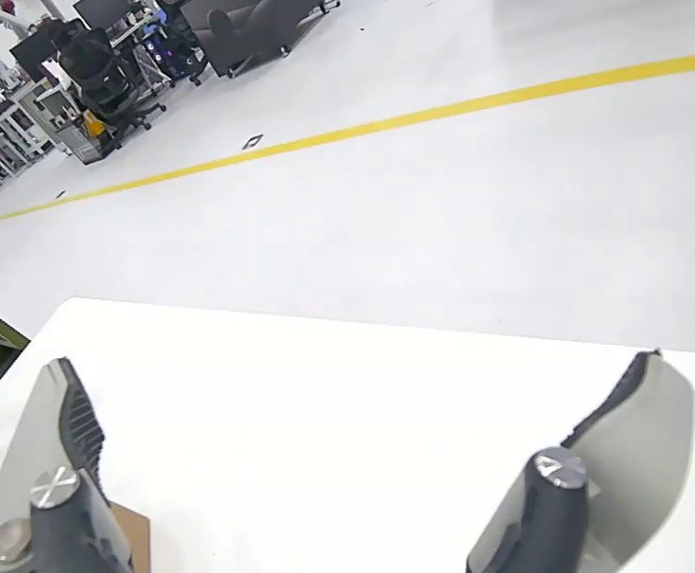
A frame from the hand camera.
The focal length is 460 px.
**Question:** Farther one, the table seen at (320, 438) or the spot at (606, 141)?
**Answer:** The spot at (606, 141) is more distant.

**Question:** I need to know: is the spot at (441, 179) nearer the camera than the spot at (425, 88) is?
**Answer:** Yes

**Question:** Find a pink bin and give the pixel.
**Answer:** The camera can't see the pink bin from here.

